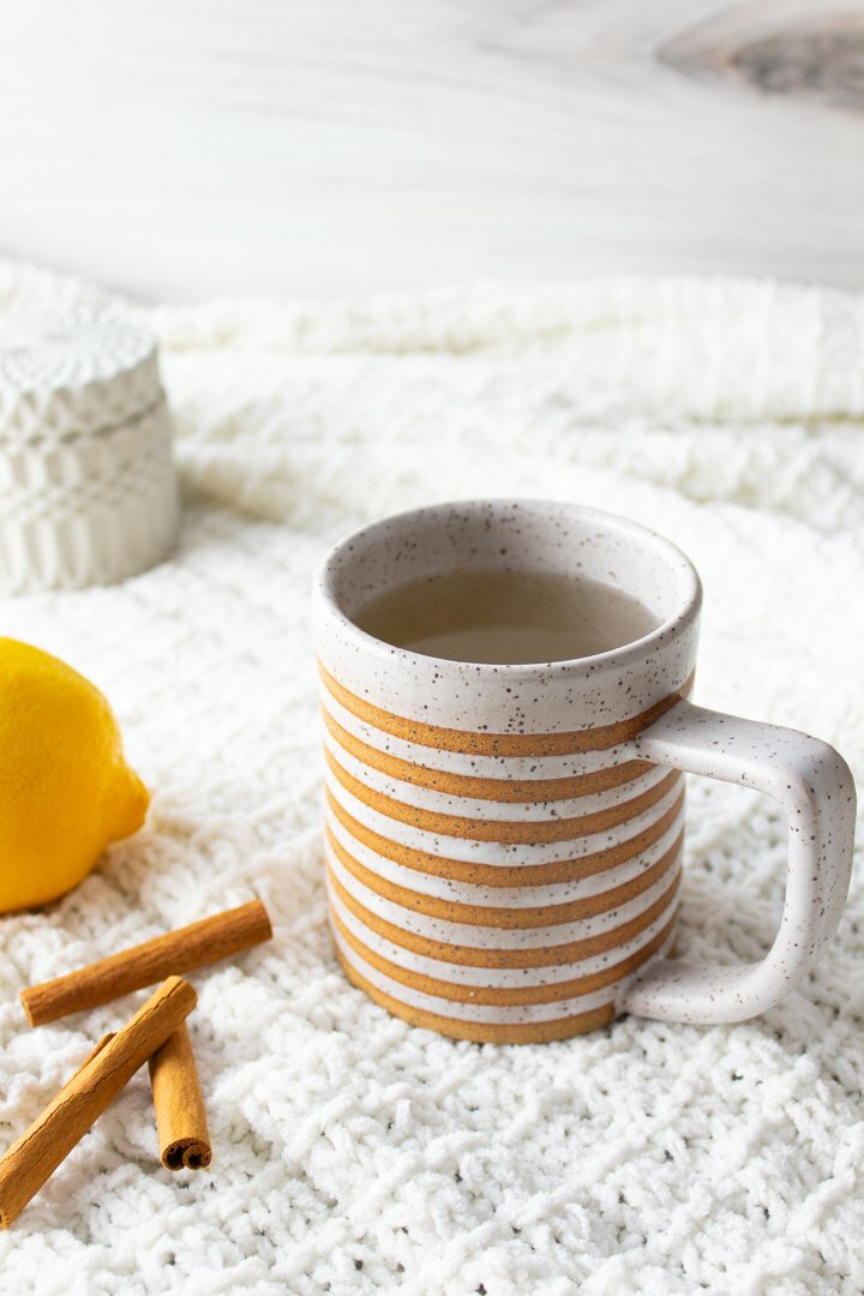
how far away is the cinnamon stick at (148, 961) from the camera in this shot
Approximately 51.4cm.
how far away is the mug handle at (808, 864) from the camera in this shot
Approximately 43.9cm.
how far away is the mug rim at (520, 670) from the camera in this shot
Approximately 43.8cm.
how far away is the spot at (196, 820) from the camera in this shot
Approximately 57.8cm.
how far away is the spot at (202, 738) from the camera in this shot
Approximately 62.1cm.
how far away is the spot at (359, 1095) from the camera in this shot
Approximately 48.0cm.
